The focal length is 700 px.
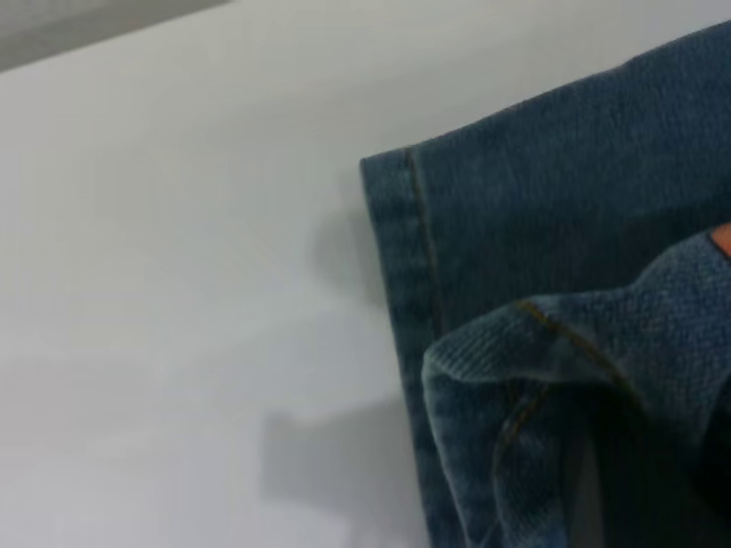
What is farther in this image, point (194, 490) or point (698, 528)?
point (194, 490)

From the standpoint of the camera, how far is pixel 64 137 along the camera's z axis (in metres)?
0.243

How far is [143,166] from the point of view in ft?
0.789

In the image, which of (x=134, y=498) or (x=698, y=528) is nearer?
(x=698, y=528)

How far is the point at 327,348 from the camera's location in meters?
0.230

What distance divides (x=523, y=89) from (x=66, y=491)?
0.658 feet

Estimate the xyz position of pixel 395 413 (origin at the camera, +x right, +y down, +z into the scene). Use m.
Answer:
(0.007, 0.043, 0.226)

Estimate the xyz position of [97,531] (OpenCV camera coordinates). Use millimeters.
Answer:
(-89, 81, 229)

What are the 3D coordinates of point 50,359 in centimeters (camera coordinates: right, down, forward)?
(-10.8, 2.6, 23.6)

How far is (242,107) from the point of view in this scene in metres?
0.240

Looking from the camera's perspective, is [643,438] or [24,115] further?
[24,115]

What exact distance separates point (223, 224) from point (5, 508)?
4.63 inches

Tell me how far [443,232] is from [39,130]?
144 mm

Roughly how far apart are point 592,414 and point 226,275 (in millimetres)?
150

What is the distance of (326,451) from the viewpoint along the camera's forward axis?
0.744 feet

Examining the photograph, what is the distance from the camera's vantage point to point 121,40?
245 millimetres

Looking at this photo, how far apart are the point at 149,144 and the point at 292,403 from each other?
0.332 ft

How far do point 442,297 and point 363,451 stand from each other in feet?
0.185

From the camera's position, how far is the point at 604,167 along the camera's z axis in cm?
21.3

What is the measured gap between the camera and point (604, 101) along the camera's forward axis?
218 mm

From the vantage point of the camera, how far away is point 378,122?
0.236 meters
